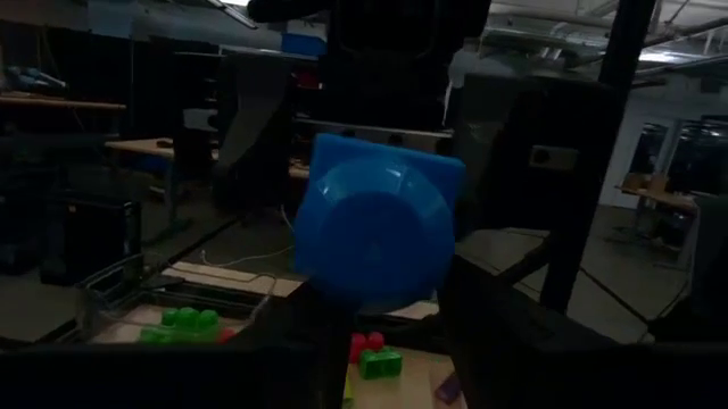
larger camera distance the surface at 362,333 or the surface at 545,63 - the surface at 545,63
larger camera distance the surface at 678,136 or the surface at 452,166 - the surface at 678,136
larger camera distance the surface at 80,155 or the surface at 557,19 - the surface at 557,19
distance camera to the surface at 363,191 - 7 centimetres
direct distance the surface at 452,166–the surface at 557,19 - 561 centimetres
